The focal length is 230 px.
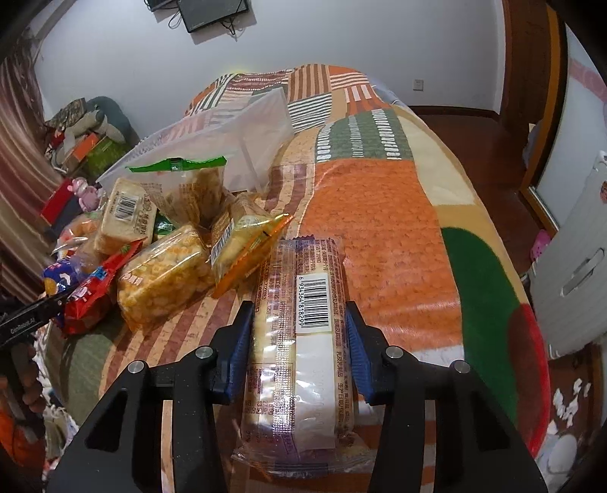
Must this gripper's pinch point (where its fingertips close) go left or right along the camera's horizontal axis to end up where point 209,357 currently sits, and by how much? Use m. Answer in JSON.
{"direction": "left", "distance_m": 0.032}

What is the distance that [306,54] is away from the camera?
109.3 cm

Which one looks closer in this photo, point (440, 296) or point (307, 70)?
point (440, 296)

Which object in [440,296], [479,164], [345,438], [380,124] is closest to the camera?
[345,438]

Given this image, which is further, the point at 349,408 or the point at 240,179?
the point at 240,179

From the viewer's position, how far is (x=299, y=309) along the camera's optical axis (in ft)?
0.349

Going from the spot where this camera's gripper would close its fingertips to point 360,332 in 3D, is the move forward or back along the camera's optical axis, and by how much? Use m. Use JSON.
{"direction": "back", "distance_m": 0.039}

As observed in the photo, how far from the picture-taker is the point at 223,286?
11.3 centimetres

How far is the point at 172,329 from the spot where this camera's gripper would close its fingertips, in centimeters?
8.3

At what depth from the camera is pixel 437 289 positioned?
0.115 metres

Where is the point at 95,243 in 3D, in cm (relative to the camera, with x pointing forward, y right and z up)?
(16.4, -19.4, 0.8)

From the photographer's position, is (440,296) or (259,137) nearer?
(440,296)

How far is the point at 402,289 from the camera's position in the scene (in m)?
0.121

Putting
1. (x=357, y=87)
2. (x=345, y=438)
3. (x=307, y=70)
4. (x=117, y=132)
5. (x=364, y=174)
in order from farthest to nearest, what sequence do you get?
1. (x=117, y=132)
2. (x=307, y=70)
3. (x=357, y=87)
4. (x=364, y=174)
5. (x=345, y=438)

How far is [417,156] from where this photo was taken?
7.96 inches

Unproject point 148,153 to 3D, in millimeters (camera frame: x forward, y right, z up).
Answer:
(197, -158, 104)

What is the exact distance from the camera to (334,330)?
0.099 m

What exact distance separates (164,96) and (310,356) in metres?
1.848

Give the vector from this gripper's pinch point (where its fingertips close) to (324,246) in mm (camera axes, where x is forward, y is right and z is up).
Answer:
(2, 14, 40)

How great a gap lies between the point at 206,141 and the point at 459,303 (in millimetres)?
228

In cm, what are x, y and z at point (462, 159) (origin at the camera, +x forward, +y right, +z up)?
(104.4, 96.8, 53.9)

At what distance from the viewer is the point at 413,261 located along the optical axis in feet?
0.429

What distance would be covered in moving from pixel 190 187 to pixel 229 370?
0.130m

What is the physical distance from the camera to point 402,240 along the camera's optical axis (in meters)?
0.143

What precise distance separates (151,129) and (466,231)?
1986 mm

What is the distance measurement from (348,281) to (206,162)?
12.1cm

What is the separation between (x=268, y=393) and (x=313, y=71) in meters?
0.776
